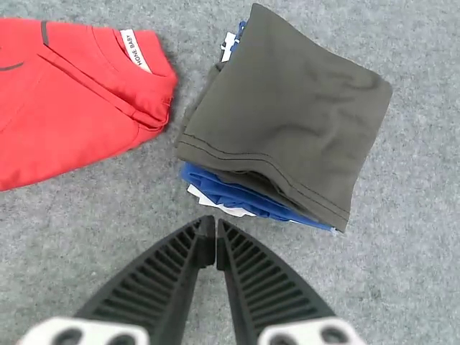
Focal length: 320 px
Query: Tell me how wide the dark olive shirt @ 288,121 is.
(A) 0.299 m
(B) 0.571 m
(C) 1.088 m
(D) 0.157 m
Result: (D) 0.157 m
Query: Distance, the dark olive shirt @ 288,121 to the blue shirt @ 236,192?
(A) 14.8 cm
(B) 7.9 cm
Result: (B) 7.9 cm
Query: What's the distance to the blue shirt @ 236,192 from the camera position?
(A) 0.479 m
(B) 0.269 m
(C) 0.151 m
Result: (B) 0.269 m
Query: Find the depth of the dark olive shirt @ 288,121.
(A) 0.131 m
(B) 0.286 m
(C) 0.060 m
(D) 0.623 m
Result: (B) 0.286 m
